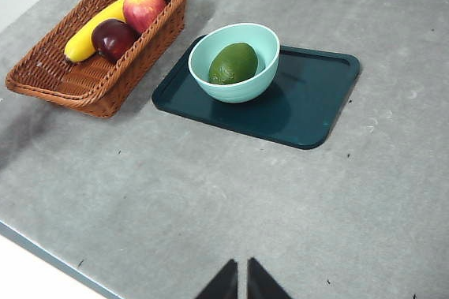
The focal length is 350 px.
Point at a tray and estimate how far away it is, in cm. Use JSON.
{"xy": [304, 99], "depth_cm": 46.6}
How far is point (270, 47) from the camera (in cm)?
45.7
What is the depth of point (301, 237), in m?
0.37
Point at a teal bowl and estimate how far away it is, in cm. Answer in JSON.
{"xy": [234, 86], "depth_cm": 42.3}
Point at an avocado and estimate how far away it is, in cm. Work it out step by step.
Position in the image: (232, 63)
Edges: (211, 63), (257, 63)
Span in pixels = 257 − 211 = 46 px
Real span ≈ 5.9 cm
Distance from the camera = focal length × real span / span in pixels = 350 × 5.9 / 46 = 44.9 cm
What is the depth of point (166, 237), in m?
0.40
